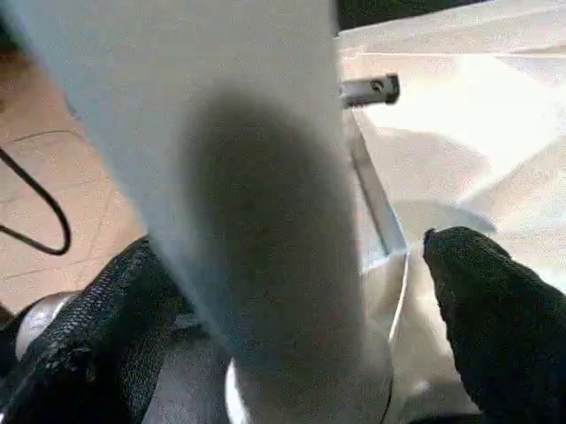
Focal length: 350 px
What depth would a depth sensor at the camera report for pixel [462, 402]? Reply in plain English.
Close to 141mm.

What depth would a depth sensor at the camera report for pixel [420, 350]? Reply in plain English.
Close to 160mm.

What depth would a depth sensor at the camera report for pixel [402, 375]? Reply in plain English.
Close to 154mm.

What depth would a depth sensor at the camera report for pixel [432, 390]? Reply in plain English.
Close to 147mm.

What depth would a depth sensor at the camera report for pixel [529, 357]? Reply in plain English.
Close to 58mm.

What depth would a depth sensor at the camera report for pixel [435, 377]? Reply in plain English.
Close to 151mm.

